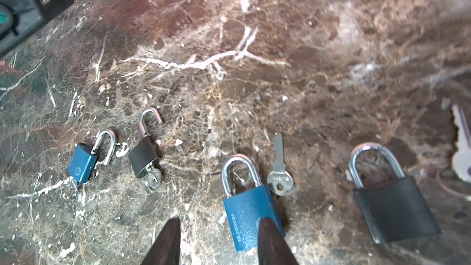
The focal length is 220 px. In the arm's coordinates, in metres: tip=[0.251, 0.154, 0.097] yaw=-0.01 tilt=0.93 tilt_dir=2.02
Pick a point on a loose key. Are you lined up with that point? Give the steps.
Loose key: at (280, 175)
Where the gripper would land if it went straight down: (274, 210)
Gap right in the picture ≈ 0.007 m
Gap up in the picture ≈ 0.023 m
Picture right, in the arm's axes = (cos(yaw), sin(yaw)) = (cos(-0.01), sin(-0.01)) = (1.000, -0.010)
Picture up, in the arm's axes = (-sin(yaw), cos(yaw)) = (0.010, 1.000)
Move = gap right × picture right + gap up × picture up = 0.007 × (1.000, -0.010) + 0.023 × (0.010, 1.000) = (0.007, 0.023) m
New position = tip + move = (0.251, 0.154) + (0.007, 0.023) = (0.258, 0.177) m
Distance to move = √(0.007² + 0.023²) = 0.024 m
Lined up (within 0.02 m)? 0.024 ≥ 0.02, so no
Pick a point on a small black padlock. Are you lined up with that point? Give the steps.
Small black padlock: at (144, 160)
Where the gripper would land if it went straight down: (274, 210)
Gap right in the picture ≈ -0.125 m
Gap up in the picture ≈ 0.040 m
Picture right, in the arm's axes = (cos(yaw), sin(yaw)) = (cos(-0.01), sin(-0.01)) = (1.000, -0.010)
Picture up, in the arm's axes = (-sin(yaw), cos(yaw)) = (0.010, 1.000)
Move = gap right × picture right + gap up × picture up = -0.125 × (1.000, -0.010) + 0.040 × (0.010, 1.000) = (-0.125, 0.041) m
New position = tip + move = (0.251, 0.154) + (-0.125, 0.041) = (0.126, 0.195) m
Distance to move = √((-0.125)² + 0.041²) = 0.132 m
Lined up (within 0.02 m)? 0.132 ≥ 0.02, so no
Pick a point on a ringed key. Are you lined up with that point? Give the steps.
Ringed key: at (468, 161)
Where the gripper would land if it went straight down: (274, 210)
Gap right in the picture ≈ 0.110 m
Gap up in the picture ≈ 0.028 m
Picture right, in the arm's axes = (cos(yaw), sin(yaw)) = (cos(-0.01), sin(-0.01)) = (1.000, -0.010)
Picture up, in the arm's axes = (-sin(yaw), cos(yaw)) = (0.010, 1.000)
Move = gap right × picture right + gap up × picture up = 0.110 × (1.000, -0.010) + 0.028 × (0.010, 1.000) = (0.110, 0.027) m
New position = tip + move = (0.251, 0.154) + (0.110, 0.027) = (0.361, 0.181) m
Distance to move = √(0.110² + 0.027²) = 0.113 m
Lined up (within 0.02 m)? 0.113 ≥ 0.02, so no
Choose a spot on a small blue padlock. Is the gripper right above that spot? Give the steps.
Small blue padlock: at (82, 163)
Where the gripper would land if it went straight down: (274, 210)
Gap right in the picture ≈ -0.233 m
Gap up in the picture ≈ 0.042 m
Picture right, in the arm's axes = (cos(yaw), sin(yaw)) = (cos(-0.01), sin(-0.01)) = (1.000, -0.010)
Picture up, in the arm's axes = (-sin(yaw), cos(yaw)) = (0.010, 1.000)
Move = gap right × picture right + gap up × picture up = -0.233 × (1.000, -0.010) + 0.042 × (0.010, 1.000) = (-0.233, 0.044) m
New position = tip + move = (0.251, 0.154) + (-0.233, 0.044) = (0.018, 0.198) m
Distance to move = √((-0.233)² + 0.044²) = 0.237 m
Lined up (within 0.02 m)? 0.237 ≥ 0.02, so no
